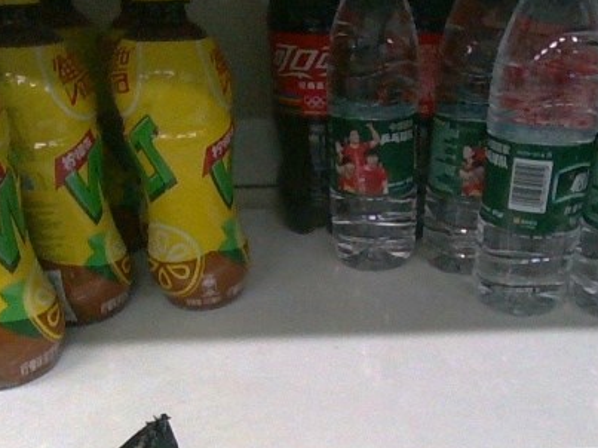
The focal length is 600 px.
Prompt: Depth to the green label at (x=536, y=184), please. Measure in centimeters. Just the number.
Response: 34.2

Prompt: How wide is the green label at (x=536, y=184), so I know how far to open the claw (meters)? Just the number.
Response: 0.058

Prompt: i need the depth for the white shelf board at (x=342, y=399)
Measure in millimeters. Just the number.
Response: 322

